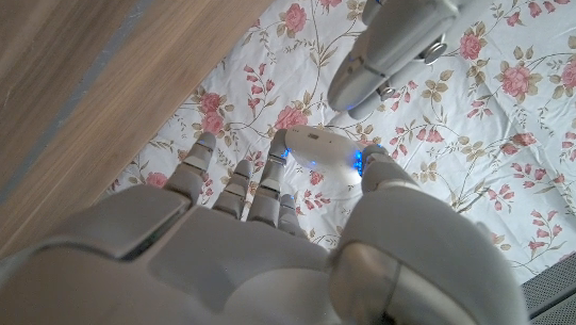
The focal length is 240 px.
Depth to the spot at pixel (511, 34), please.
The camera is 48.4 centimetres from the spot at pixel (511, 34).

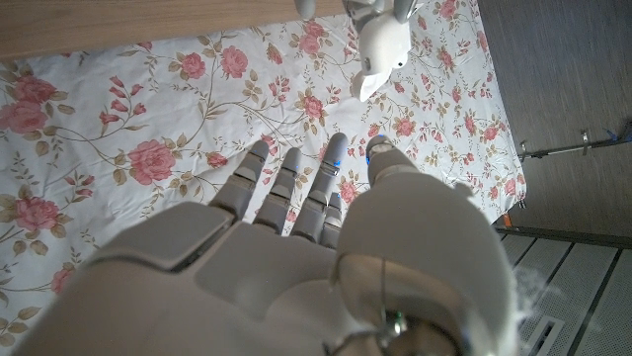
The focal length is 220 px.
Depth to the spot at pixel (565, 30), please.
The camera is 114.3 centimetres from the spot at pixel (565, 30).

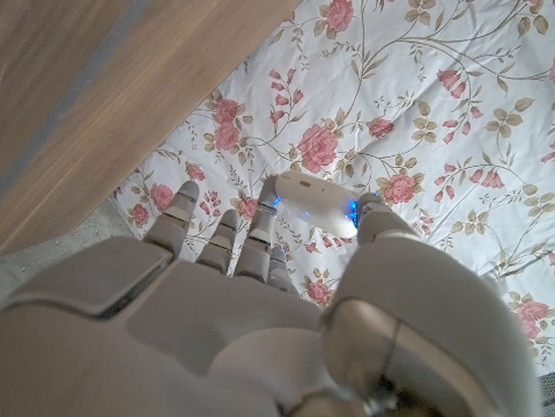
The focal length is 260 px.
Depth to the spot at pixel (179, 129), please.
The camera is 55.8 centimetres from the spot at pixel (179, 129).

